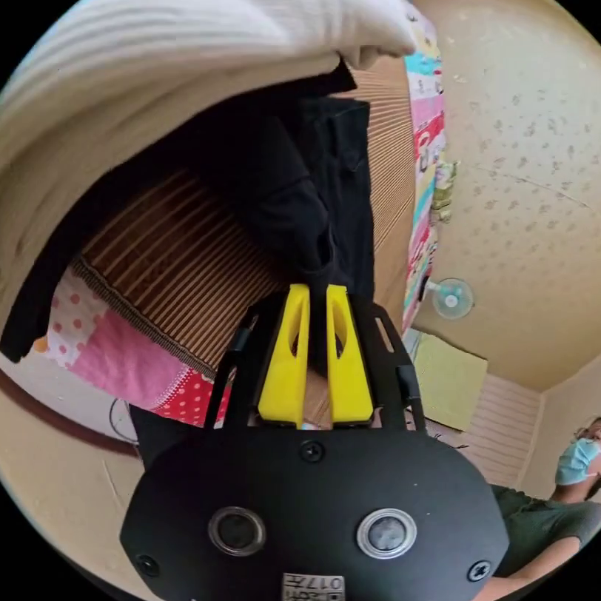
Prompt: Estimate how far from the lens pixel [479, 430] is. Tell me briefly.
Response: It's 6 feet away.

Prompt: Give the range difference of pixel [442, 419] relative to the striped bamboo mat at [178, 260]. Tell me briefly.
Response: By about 6 feet.

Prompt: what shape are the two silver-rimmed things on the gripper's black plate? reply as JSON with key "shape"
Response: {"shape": "round"}

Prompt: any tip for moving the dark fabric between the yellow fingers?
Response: keep a firm grip, lift slowly

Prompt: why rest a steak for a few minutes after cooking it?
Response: so it keeps more of its juices

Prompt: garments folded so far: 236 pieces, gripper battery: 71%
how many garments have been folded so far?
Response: 236 pieces

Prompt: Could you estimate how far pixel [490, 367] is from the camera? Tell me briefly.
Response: Its depth is about 6 feet.

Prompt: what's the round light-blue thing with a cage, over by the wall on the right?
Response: an electric fan

